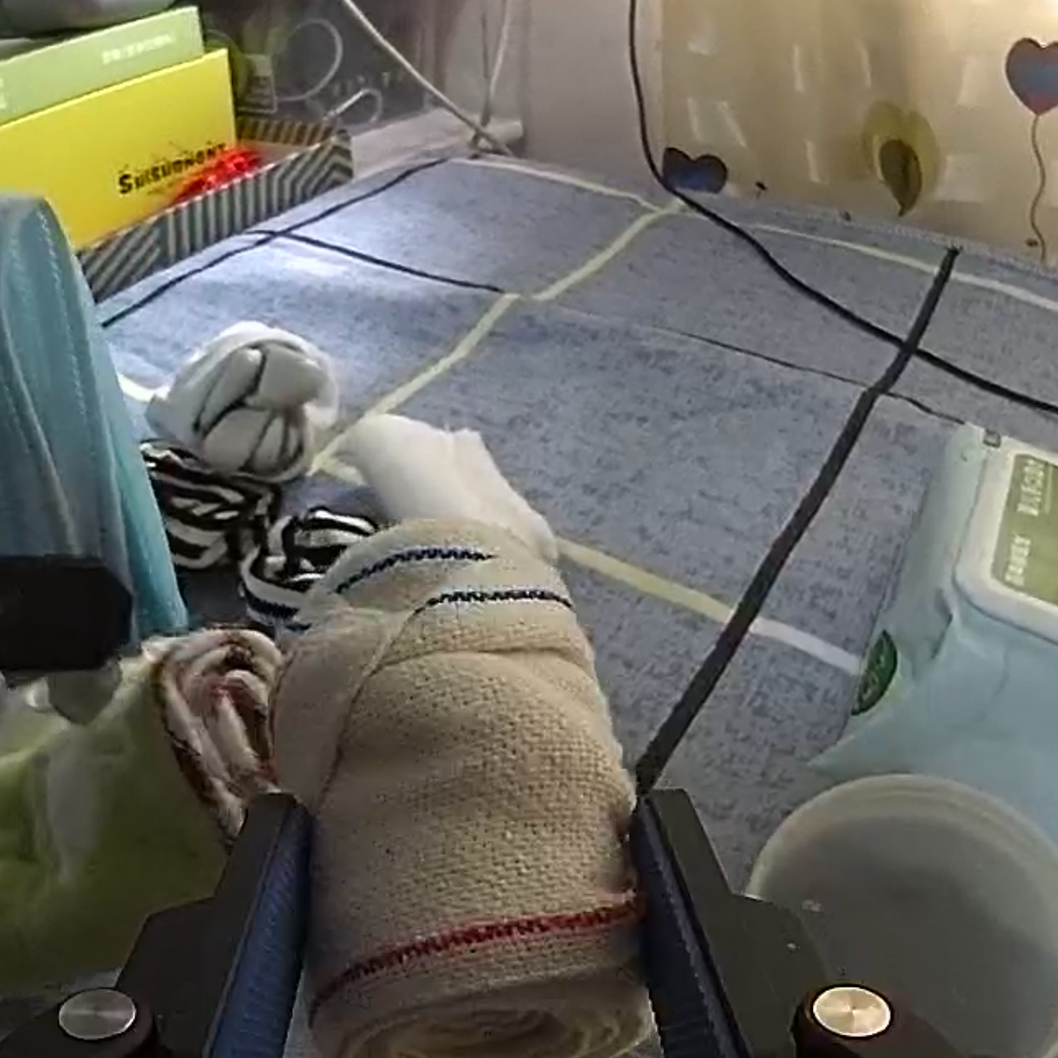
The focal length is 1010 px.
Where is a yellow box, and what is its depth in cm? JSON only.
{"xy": [114, 156], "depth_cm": 56.8}
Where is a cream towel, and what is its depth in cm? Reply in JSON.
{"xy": [442, 728], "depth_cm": 11.5}
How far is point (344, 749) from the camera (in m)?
0.120
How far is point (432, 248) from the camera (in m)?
0.532
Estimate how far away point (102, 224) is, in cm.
58.1
